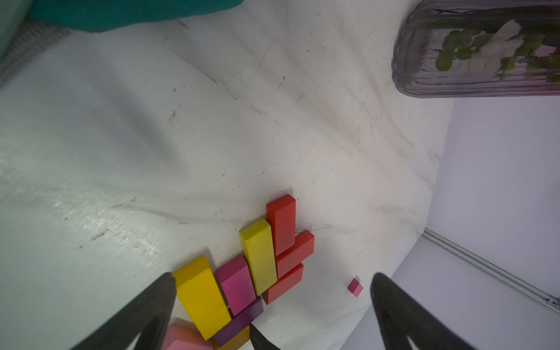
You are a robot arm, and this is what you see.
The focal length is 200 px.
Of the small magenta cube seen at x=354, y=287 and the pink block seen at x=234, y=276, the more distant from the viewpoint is the small magenta cube.
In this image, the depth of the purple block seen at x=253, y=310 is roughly 23.1cm.
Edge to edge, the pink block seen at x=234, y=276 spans 2.9cm.
